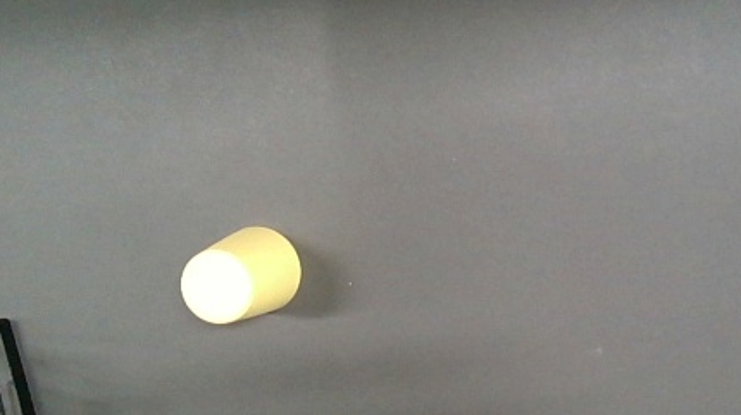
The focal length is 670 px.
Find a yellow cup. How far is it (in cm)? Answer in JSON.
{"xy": [245, 276], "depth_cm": 50.1}
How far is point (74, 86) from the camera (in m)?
0.569
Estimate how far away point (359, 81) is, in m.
0.551
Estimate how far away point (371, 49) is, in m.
0.546
